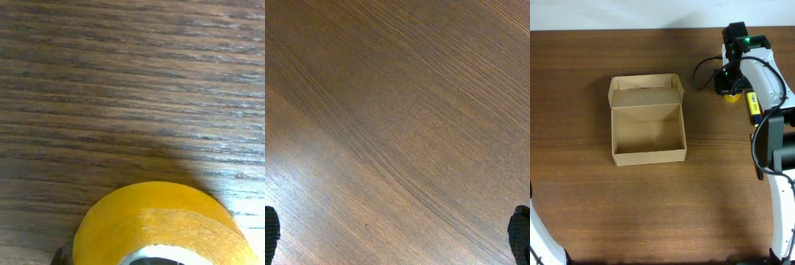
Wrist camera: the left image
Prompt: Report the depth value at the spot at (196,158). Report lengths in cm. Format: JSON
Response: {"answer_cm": 9.2}

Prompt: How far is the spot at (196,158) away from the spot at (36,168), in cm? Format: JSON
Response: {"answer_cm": 4.6}

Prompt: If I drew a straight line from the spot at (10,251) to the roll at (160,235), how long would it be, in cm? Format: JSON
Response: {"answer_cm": 5.0}

